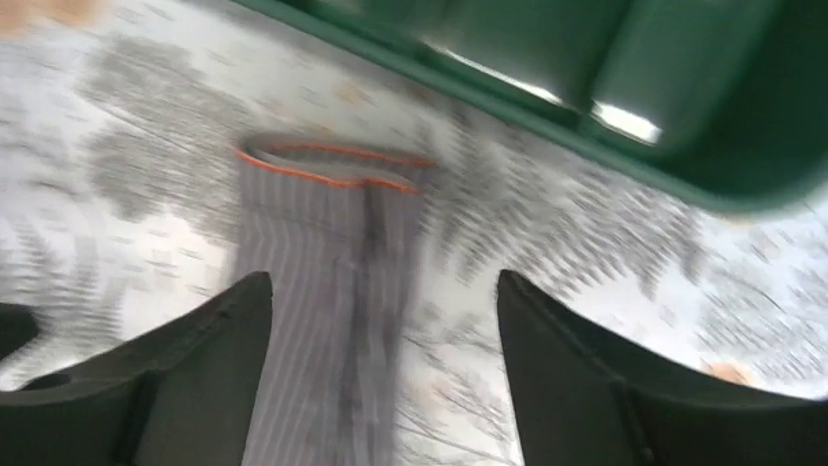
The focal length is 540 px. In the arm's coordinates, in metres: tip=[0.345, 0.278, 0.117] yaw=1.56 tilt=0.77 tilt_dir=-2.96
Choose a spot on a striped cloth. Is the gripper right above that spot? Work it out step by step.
Striped cloth: pixel (331, 212)
Going straight down, the gripper lands at: (427, 229)
Offset right in the picture: about -0.041 m
Offset up in the picture: about 0.010 m
Picture right, in the arm's axes = (cos(yaw), sin(yaw)) = (cos(1.56), sin(1.56)) = (0.011, 1.000)
Picture up, in the arm's axes = (-sin(yaw), cos(yaw)) = (-1.000, 0.011)
Move = offset right * picture right + offset up * picture up = -0.041 * (0.011, 1.000) + 0.010 * (-1.000, 0.011) = (-0.010, -0.041) m
Goal = tip + move = (0.345, 0.278) + (-0.010, -0.041) = (0.335, 0.237) m
Length of the move = sqrt((-0.010)^2 + (-0.041)^2) = 0.042 m
Lined up (within 0.02 m)? 0.042 >= 0.02, so no
